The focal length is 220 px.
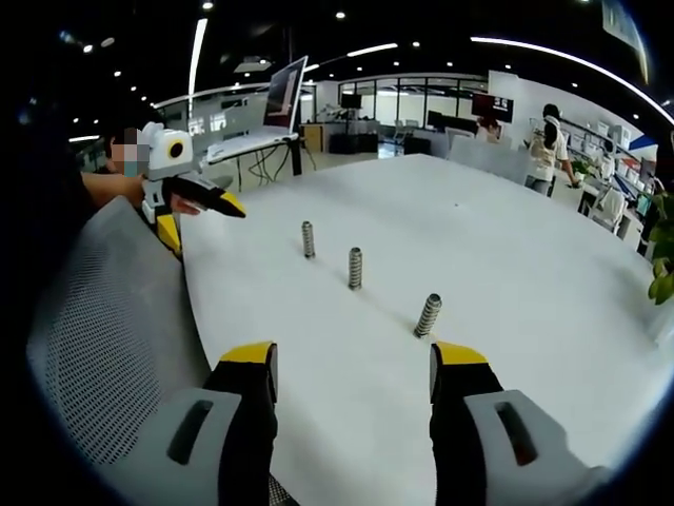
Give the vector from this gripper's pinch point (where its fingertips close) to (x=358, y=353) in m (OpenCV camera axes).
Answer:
(0.009, 0.043, 0.082)

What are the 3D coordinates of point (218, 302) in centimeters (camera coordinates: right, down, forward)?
(-17.2, 7.1, 26.1)

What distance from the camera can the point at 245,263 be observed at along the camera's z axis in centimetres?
33.4

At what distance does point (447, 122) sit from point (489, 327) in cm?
515.7

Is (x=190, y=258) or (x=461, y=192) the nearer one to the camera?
(x=190, y=258)

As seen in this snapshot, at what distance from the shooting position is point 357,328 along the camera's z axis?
23.5cm

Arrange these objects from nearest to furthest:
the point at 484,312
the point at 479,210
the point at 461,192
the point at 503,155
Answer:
the point at 484,312 → the point at 479,210 → the point at 461,192 → the point at 503,155

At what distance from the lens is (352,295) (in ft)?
0.907

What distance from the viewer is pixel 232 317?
241 mm

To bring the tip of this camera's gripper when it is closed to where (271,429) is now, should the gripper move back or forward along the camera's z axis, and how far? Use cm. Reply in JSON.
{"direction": "back", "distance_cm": 6.3}

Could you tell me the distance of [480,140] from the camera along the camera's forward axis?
3.017ft

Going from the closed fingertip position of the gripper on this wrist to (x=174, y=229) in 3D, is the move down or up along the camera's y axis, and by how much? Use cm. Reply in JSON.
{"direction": "up", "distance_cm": 8.3}

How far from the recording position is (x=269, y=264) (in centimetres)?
33.2

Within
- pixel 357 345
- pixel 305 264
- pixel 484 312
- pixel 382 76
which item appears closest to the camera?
pixel 357 345

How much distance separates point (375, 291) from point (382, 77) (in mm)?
6517

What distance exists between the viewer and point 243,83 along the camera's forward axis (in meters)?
4.080

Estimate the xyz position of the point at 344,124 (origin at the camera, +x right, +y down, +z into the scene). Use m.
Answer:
(-0.021, -2.921, 4.691)

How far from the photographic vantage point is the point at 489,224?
0.448 meters

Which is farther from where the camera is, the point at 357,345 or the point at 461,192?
the point at 461,192

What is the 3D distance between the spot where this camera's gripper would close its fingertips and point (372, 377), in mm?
85

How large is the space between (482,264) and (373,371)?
258 mm

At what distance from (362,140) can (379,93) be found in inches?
71.30

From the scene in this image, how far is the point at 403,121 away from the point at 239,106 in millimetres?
4134

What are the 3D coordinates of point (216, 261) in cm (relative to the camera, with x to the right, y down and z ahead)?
(-22.0, 2.2, 33.6)

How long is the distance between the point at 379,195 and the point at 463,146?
0.814m

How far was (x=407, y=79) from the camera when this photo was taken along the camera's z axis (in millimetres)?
4436

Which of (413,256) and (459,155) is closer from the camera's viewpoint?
(413,256)
